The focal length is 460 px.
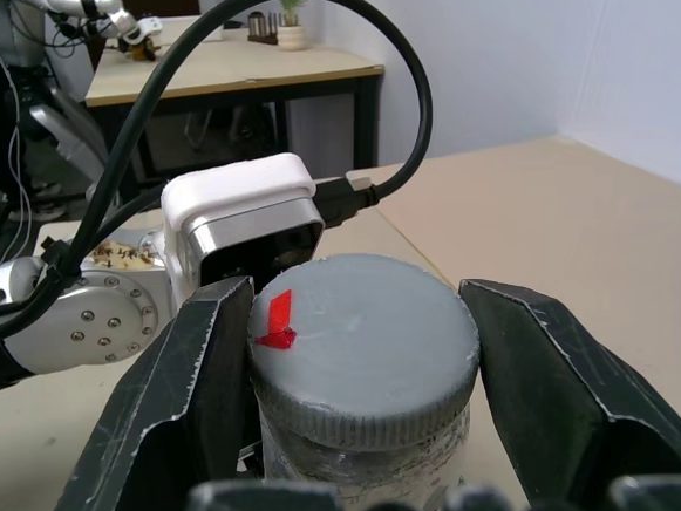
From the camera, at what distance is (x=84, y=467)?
0.056m

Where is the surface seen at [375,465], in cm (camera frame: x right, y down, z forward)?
(0.6, 3.8, 8.3)

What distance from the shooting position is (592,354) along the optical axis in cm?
6.7

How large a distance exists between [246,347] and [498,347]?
0.152 ft

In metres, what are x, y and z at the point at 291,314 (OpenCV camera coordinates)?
(-0.010, 0.012, 0.093)

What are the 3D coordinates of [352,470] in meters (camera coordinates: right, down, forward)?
(0.002, 0.039, 0.083)

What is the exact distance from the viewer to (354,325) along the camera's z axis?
91 mm

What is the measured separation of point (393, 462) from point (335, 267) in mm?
42

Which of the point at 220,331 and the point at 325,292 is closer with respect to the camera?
the point at 220,331

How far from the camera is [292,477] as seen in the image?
9.3 cm

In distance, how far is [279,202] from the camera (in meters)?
0.141

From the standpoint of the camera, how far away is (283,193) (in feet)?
0.467

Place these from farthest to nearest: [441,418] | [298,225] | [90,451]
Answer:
[298,225]
[441,418]
[90,451]

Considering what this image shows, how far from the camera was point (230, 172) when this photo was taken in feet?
0.471

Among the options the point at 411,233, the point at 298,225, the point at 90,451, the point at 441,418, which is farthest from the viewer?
the point at 411,233

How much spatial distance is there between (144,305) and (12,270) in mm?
67

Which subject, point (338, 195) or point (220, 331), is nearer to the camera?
point (220, 331)

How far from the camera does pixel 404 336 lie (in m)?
0.090

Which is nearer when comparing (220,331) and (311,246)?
(220,331)

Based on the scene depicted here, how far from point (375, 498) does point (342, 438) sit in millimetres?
22

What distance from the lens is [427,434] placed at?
0.081m

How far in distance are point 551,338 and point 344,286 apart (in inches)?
1.73

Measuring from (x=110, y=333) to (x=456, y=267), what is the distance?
34.3 centimetres
